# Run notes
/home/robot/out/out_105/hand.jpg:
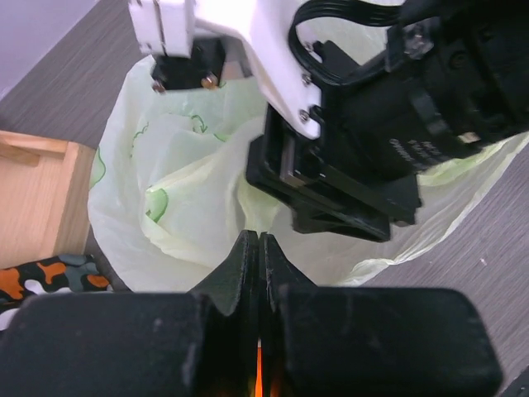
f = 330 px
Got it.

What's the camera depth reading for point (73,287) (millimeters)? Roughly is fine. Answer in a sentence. It's about 369 millimetres away.
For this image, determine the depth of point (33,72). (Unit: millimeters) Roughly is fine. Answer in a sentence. It's about 467 millimetres away.
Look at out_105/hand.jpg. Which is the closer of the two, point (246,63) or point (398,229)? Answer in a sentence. Point (246,63) is the nearer one.
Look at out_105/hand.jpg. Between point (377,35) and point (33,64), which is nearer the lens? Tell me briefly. Point (377,35), by the look of it.
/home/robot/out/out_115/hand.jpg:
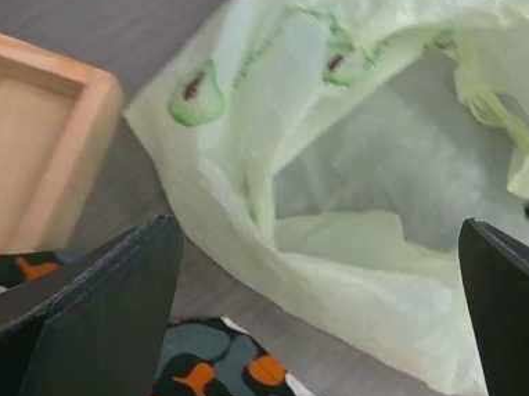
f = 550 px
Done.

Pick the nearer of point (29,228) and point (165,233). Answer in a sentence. Point (165,233) sits closer.
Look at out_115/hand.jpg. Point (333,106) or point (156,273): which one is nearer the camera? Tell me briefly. Closer: point (156,273)
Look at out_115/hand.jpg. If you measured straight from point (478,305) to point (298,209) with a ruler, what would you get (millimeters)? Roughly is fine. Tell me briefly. Approximately 316 millimetres.
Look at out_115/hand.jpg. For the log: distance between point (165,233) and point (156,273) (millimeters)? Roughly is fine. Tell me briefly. About 11 millimetres apart.
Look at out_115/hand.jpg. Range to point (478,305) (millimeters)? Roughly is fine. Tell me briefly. About 127 millimetres.
